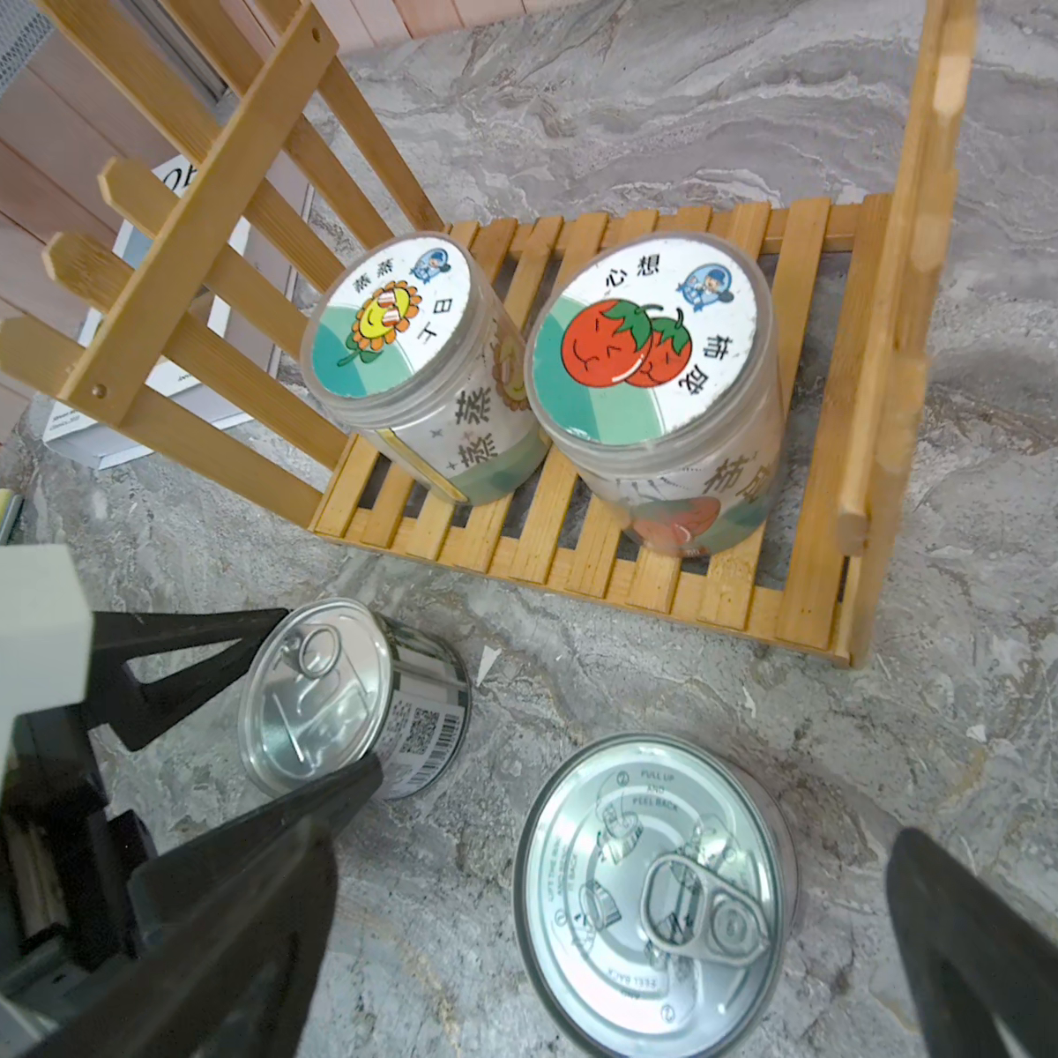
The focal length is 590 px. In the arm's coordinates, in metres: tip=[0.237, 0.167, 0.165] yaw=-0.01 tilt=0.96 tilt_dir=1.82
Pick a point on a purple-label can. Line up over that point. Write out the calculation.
Purple-label can: at (654, 897)
Where the gripper would land: (707, 848)
Error right in the picture ≈ -0.016 m
Error up in the picture ≈ -0.012 m
Picture right, in the arm's axes = (cos(yaw), sin(yaw)) = (cos(-0.01), sin(-0.01)) = (1.000, -0.010)
Picture up, in the arm's axes = (-sin(yaw), cos(yaw)) = (0.010, 1.000)
Move = error right × picture right + error up × picture up = -0.016 × (1.000, -0.010) + (-0.012) × (0.010, 1.000) = (-0.016, -0.012) m
New position = tip + move = (0.237, 0.167) + (-0.016, -0.012) = (0.221, 0.155) m
Length of the move = √((-0.016)² + (-0.012)²) = 0.02000 m
Lined up before the move (within 0.02 m)? 0.02000 ≥ 0.02, so no
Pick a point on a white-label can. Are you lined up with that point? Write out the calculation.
White-label can: at (310, 696)
Where the gripper would land: (707, 848)
Error right in the picture ≈ -0.167 m
Error up in the picture ≈ 0.048 m
Picture right, in the arm's axes = (cos(yaw), sin(yaw)) = (cos(-0.01), sin(-0.01)) = (1.000, -0.010)
Picture up, in the arm's axes = (-sin(yaw), cos(yaw)) = (0.010, 1.000)
Move = error right × picture right + error up × picture up = -0.167 × (1.000, -0.010) + 0.048 × (0.010, 1.000) = (-0.167, 0.050) m
New position = tip + move = (0.237, 0.167) + (-0.167, 0.050) = (0.070, 0.217) m
Length of the move = √((-0.167)² + 0.050²) = 0.174 m
Lined up (within 0.02 m)? 0.174 ≥ 0.02, so no
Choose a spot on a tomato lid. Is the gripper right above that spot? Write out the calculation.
Tomato lid: at (654, 347)
Where the gripper would land: (707, 848)
Error right in the picture ≈ -0.002 m
Error up in the picture ≈ 0.133 m
Picture right, in the arm's axes = (cos(yaw), sin(yaw)) = (cos(-0.01), sin(-0.01)) = (1.000, -0.010)
Picture up, in the arm's axes = (-sin(yaw), cos(yaw)) = (0.010, 1.000)
Move = error right × picture right + error up × picture up = -0.002 × (1.000, -0.010) + 0.133 × (0.010, 1.000) = (-0.001, 0.133) m
New position = tip + move = (0.237, 0.167) + (-0.001, 0.133) = (0.236, 0.300) m
Length of the move = √((-0.001)² + 0.133²) = 0.133 m
Lined up (within 0.02 m)? 0.133 ≥ 0.02, so no
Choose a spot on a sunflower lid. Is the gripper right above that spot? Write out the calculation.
Sunflower lid: at (389, 321)
Where the gripper would land: (707, 848)
Error right in the picture ≈ -0.111 m
Error up in the picture ≈ 0.174 m
Picture right, in the arm's axes = (cos(yaw), sin(yaw)) = (cos(-0.01), sin(-0.01)) = (1.000, -0.010)
Picture up, in the arm's axes = (-sin(yaw), cos(yaw)) = (0.010, 1.000)
Move = error right × picture right + error up × picture up = -0.111 × (1.000, -0.010) + 0.174 × (0.010, 1.000) = (-0.109, 0.175) m
New position = tip + move = (0.237, 0.167) + (-0.109, 0.175) = (0.128, 0.342) m
Length of the move = √((-0.109)² + 0.175²) = 0.206 m
Lined up (within 0.02 m)? 0.206 ≥ 0.02, so no
